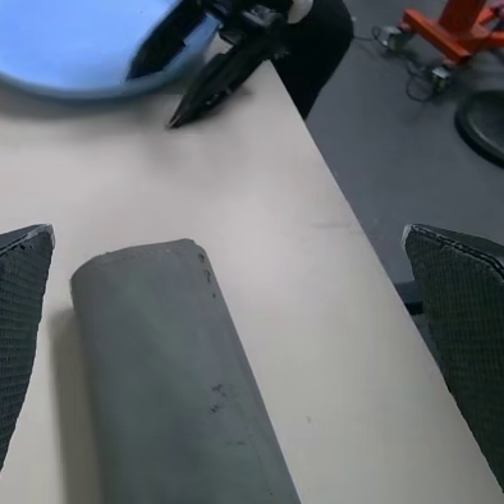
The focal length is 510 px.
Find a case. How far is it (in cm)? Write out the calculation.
Pixel: (172, 376)
Edges: (91, 394), (251, 369)
Size in pixels = √((251 - 91)² + (394 - 369)²) = 162 px
Real size ≈ 5.5 cm
Depth = focal length · real size / size in pixels = 510 · 5.5 / 162 = 17.3 cm
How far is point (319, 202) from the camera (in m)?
0.271
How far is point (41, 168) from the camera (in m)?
0.282
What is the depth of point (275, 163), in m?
0.292
